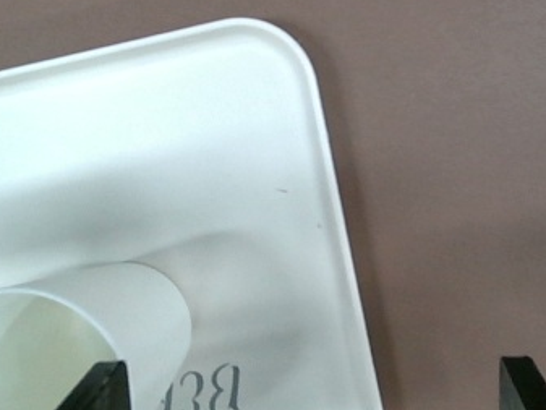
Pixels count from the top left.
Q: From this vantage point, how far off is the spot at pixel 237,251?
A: 0.285 metres
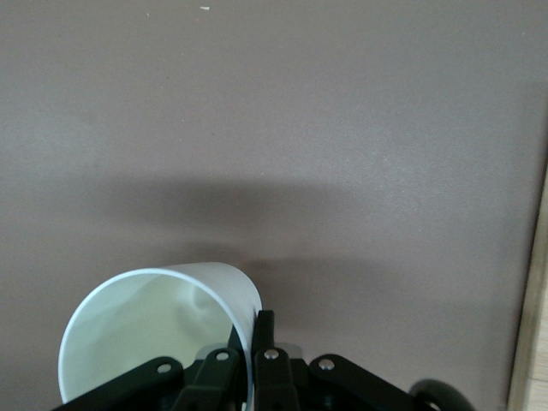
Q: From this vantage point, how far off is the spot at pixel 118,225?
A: 0.230 metres
